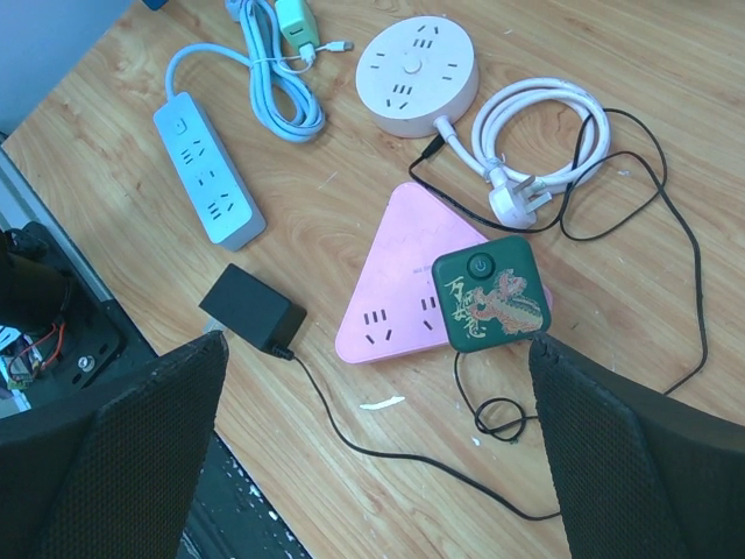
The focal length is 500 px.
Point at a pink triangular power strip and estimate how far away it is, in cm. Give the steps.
Pixel: (392, 326)
Edges: (384, 357), (443, 205)
Size in the image = √((443 - 384)² + (357 - 205)²) = 163 px
True size ≈ 11.2 cm
Distance = focal length · true size / size in the image = 500 · 11.2 / 163 = 34.4 cm
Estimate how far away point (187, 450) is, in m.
0.121
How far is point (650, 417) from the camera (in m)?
0.082
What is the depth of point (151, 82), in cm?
54.2
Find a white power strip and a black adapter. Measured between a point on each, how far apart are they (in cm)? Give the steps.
White power strip: at (228, 212), depth ≈ 42.3 cm
Black adapter: at (252, 309), depth ≈ 38.4 cm
Gap across the image ≈ 8.5 cm
Depth gap = 42.3 - 38.4 = 3.9 cm
Straight-line distance = √(gap across the image² + depth gap²) = √(8.5² + 3.9²) = 9.4 cm
